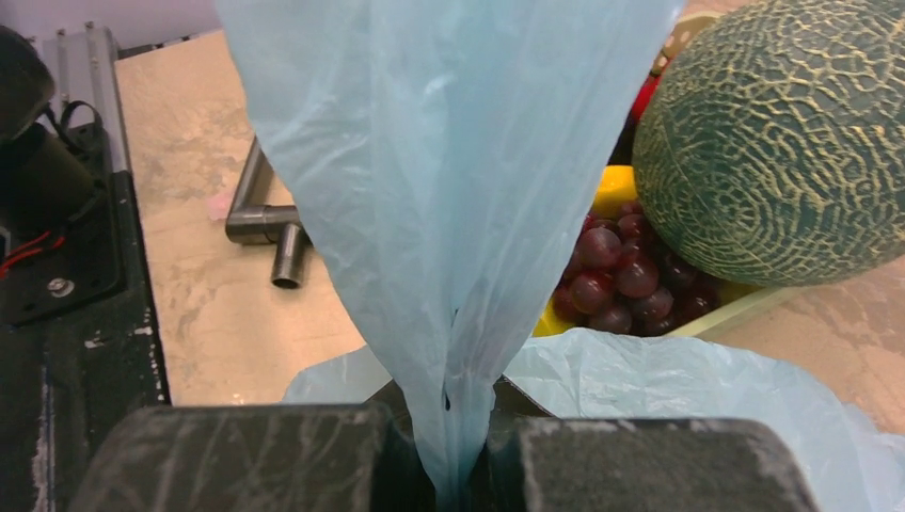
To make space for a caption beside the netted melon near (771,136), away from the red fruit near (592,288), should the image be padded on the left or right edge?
Right.
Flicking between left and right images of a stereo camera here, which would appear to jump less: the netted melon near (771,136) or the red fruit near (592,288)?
The red fruit.
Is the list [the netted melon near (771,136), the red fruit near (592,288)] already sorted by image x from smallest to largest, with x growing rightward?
No.
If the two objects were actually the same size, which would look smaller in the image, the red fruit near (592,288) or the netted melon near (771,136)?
The red fruit.
